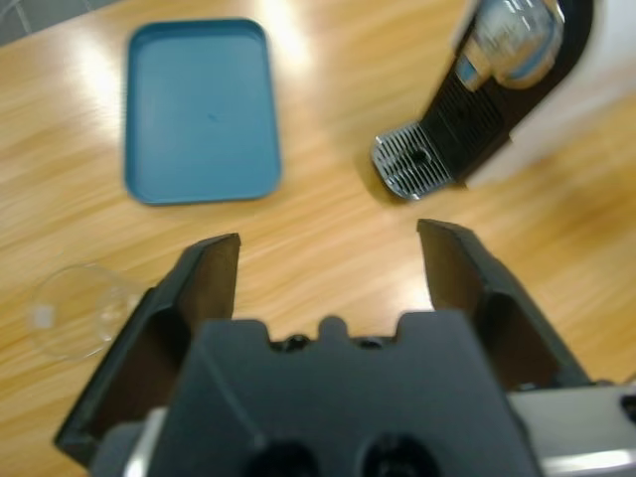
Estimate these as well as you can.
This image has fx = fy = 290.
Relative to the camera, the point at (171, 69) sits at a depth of 350 mm.
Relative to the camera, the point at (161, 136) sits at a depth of 332 mm.
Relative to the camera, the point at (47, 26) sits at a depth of 1185 mm.
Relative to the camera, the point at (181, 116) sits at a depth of 339 mm.
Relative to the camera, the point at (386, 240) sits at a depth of 329 mm.
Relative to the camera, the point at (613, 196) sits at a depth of 361 mm.
